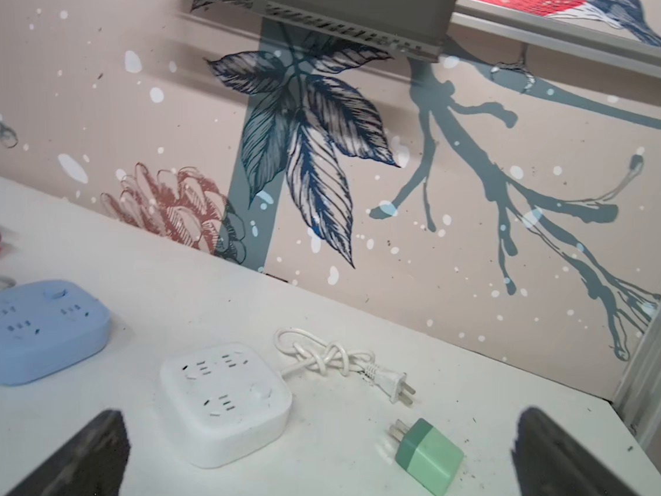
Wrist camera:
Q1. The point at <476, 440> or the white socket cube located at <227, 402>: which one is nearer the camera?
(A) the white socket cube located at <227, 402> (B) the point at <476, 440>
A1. A

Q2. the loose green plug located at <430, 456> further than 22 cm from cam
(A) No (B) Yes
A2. B

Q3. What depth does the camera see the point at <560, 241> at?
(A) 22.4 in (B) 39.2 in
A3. A

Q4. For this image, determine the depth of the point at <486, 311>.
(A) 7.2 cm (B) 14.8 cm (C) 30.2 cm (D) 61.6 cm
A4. D

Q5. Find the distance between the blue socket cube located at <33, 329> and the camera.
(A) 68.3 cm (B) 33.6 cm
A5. B

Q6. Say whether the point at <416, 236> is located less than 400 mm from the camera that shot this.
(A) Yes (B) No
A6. B

